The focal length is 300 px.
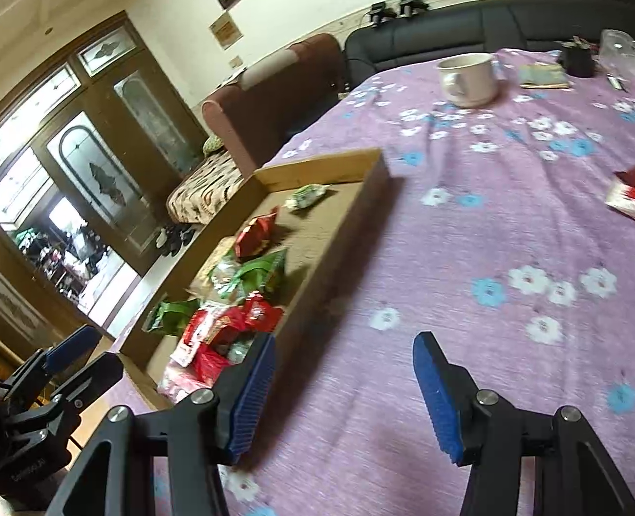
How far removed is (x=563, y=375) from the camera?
10.8 centimetres

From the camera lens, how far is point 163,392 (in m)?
0.219

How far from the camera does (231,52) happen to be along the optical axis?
2100 millimetres

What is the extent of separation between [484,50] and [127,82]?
3211mm

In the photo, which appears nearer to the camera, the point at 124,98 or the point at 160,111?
the point at 124,98

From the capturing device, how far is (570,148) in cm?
19.5

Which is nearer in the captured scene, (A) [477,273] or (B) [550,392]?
(B) [550,392]

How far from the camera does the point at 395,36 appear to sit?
119.4 centimetres

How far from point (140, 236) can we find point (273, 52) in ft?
7.164

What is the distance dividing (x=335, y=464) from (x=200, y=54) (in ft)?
10.470

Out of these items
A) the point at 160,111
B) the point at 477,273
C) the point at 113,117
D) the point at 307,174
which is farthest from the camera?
the point at 160,111

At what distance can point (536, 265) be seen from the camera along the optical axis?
158 millimetres

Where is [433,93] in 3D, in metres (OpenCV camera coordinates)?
(0.190, -0.280, 0.425)

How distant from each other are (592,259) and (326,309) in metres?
0.198

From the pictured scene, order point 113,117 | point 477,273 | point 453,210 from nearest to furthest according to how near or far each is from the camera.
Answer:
1. point 477,273
2. point 453,210
3. point 113,117

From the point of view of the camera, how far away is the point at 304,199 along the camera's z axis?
325mm

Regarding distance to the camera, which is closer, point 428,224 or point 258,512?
point 258,512

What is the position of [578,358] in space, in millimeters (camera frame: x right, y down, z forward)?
(138, 54, 108)

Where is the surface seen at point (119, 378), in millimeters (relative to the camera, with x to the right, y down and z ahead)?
(-119, 69, 139)

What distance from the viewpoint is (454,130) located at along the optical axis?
30.6 cm

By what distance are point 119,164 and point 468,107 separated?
3.171 meters

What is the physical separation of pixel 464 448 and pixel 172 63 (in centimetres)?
369.0

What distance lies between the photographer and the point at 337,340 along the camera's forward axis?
201 mm
